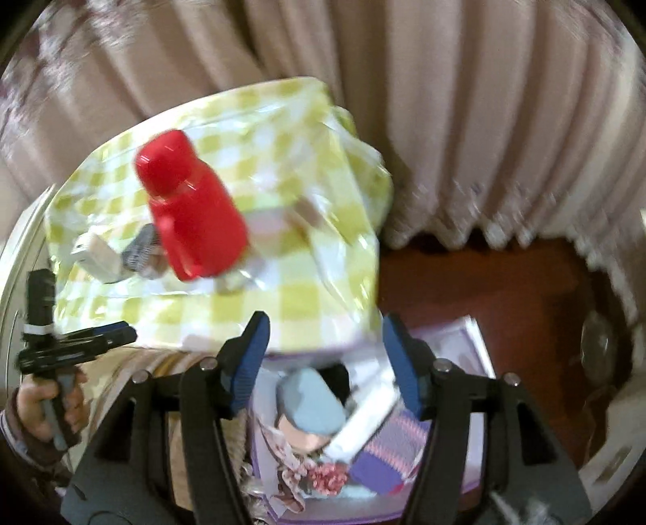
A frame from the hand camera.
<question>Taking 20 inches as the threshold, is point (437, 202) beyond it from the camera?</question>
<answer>Yes</answer>
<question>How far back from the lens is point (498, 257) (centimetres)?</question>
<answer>101.0 centimetres</answer>
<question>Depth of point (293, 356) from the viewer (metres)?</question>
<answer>0.302 metres</answer>
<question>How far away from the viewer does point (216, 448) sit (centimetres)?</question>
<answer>4.5 centimetres</answer>
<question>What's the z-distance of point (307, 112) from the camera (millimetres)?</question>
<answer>394 millimetres</answer>
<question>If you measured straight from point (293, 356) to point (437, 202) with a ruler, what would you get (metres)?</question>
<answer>0.761 metres</answer>
